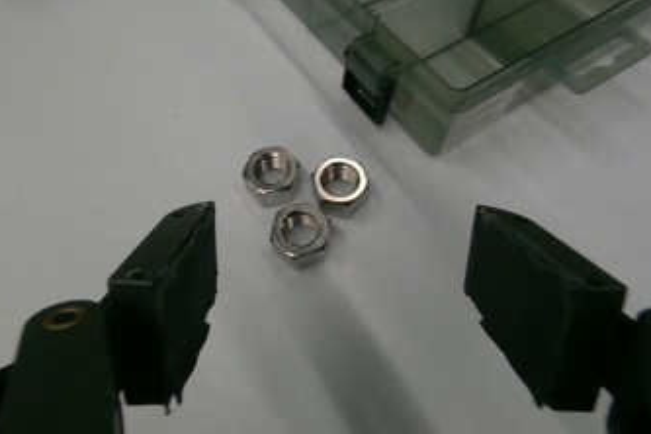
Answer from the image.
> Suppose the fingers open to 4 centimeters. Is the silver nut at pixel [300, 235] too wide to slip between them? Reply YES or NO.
NO.
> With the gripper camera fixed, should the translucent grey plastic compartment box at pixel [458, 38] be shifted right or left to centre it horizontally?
Left.
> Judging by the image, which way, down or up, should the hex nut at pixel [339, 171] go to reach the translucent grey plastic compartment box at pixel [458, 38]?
Up.
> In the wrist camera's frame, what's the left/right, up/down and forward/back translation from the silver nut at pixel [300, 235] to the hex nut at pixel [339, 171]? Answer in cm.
1.6 centimeters right, then 2.6 centimeters up, then 0.6 centimeters forward.
